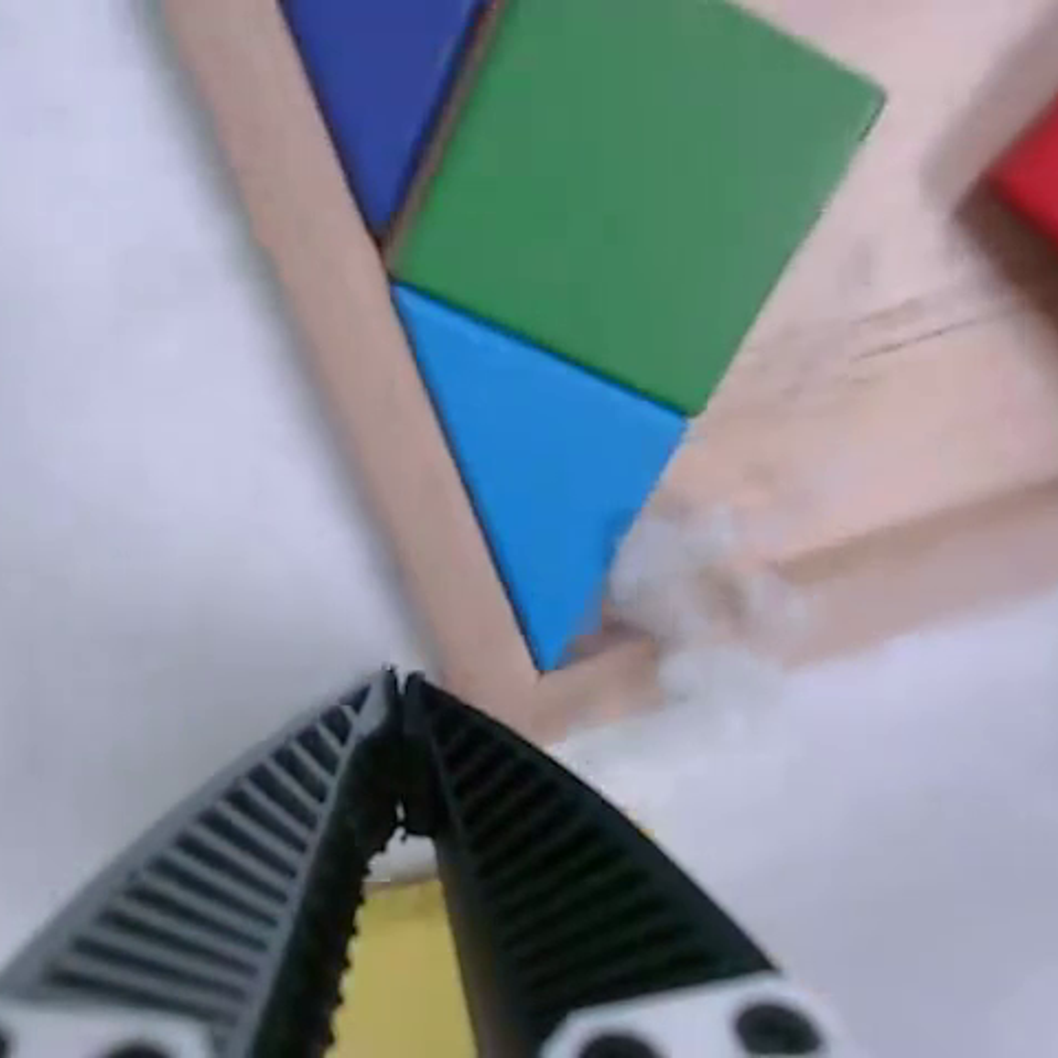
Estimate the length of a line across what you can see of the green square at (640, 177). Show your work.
Physical size ≈ 3.8 cm
Endpoints: (469, 97), (792, 249)
Apparent size = sqrt((792 - 469)^2 + (249 - 97)^2) = 357 px
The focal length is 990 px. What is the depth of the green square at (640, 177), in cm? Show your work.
Depth = focal length * physical size / apparent size = 990 * 3.8 / 357 = 10.5 cm
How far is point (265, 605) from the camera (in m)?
0.130
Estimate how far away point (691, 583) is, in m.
0.127
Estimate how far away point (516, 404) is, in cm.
11.7
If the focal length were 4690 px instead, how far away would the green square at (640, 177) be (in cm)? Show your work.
Depth = focal length * physical size / apparent size = 4690 * 3.8 / 357 = 49.9 cm
